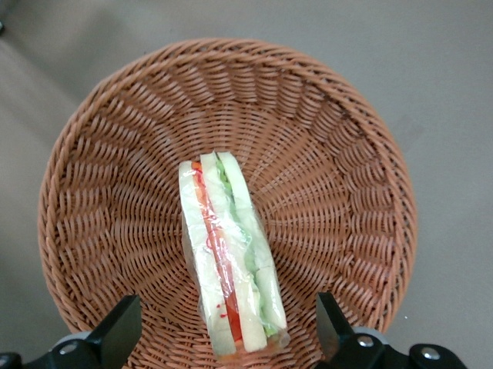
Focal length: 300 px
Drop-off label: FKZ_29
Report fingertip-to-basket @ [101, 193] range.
About 167 millimeters.
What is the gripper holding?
nothing
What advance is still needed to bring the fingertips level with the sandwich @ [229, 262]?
About 26 millimeters.
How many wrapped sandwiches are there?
There is one wrapped sandwich.
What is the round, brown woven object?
a wicker basket
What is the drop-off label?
FKZ_29
